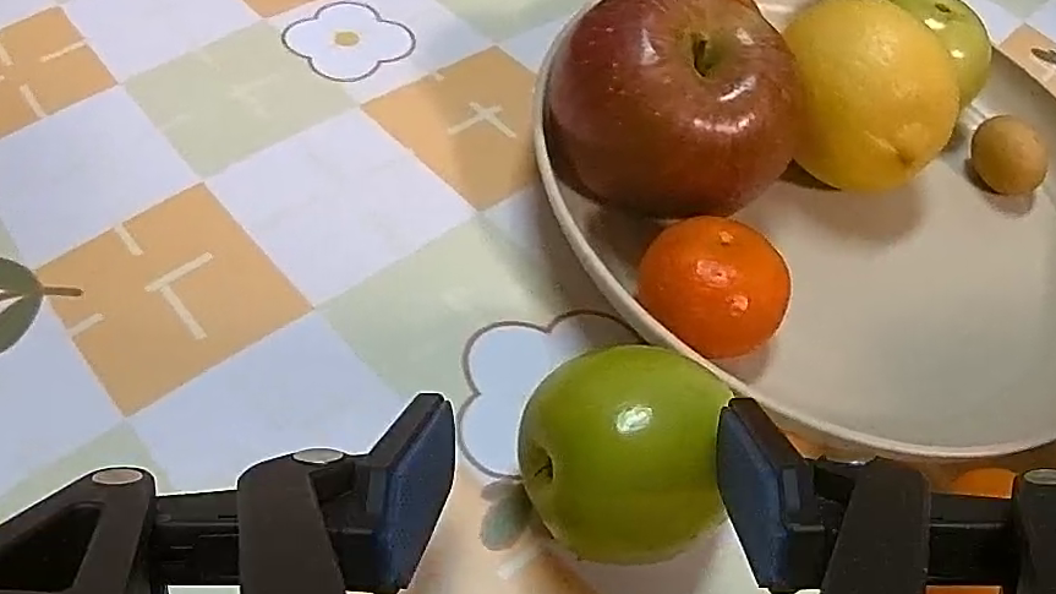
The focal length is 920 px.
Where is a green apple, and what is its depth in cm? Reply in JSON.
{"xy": [616, 436], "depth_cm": 16.4}
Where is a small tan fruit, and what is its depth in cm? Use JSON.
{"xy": [1003, 154], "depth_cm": 27.9}
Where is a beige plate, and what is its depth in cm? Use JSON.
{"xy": [956, 321], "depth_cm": 24.8}
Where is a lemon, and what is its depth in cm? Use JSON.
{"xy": [881, 88], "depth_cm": 23.8}
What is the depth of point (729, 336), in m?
0.210
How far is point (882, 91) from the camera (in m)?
0.238
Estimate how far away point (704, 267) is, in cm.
21.1
